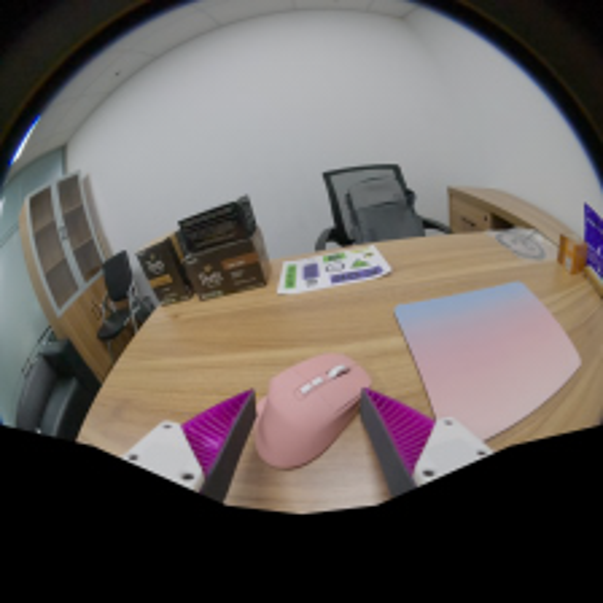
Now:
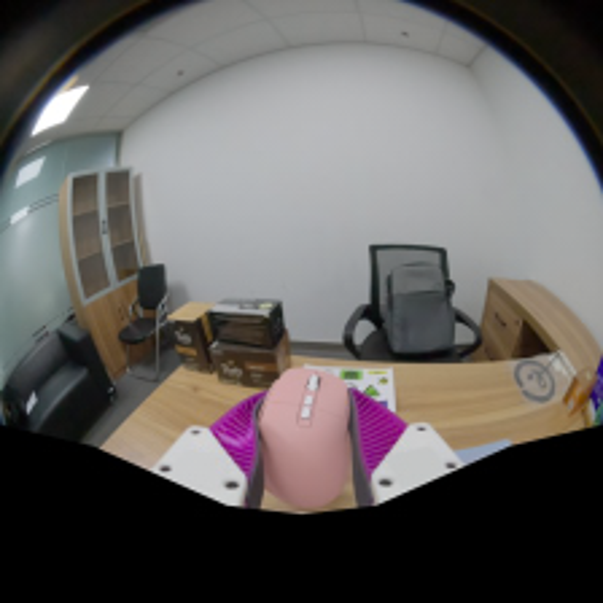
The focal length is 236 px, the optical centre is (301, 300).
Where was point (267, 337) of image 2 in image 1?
[241, 228]
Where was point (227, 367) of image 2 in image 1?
[205, 276]
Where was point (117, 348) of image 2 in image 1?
[99, 349]
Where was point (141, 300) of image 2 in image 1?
[110, 294]
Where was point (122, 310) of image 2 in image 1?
[95, 310]
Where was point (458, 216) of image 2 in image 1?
[405, 139]
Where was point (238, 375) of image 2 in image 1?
[218, 282]
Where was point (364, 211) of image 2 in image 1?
[311, 147]
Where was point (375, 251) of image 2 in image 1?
[329, 177]
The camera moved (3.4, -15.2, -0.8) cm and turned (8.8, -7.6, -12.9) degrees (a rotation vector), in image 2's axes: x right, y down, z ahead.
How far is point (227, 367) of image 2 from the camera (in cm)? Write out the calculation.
Same point in image 1: (205, 276)
Lens distortion: too large to triangulate
Depth ≈ 46.2 cm
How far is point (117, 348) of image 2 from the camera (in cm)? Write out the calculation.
Same point in image 1: (99, 349)
Lens distortion: too large to triangulate
Depth ≈ 159.2 cm
